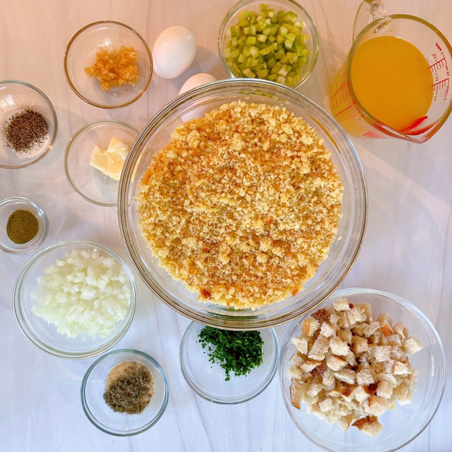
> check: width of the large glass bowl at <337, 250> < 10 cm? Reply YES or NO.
NO
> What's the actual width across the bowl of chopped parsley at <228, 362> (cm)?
10.4
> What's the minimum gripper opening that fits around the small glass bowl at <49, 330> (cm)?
12.5
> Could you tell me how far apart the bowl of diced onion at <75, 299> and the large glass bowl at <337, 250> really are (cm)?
27.2
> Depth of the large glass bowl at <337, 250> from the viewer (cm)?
51.6
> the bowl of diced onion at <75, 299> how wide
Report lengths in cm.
12.9
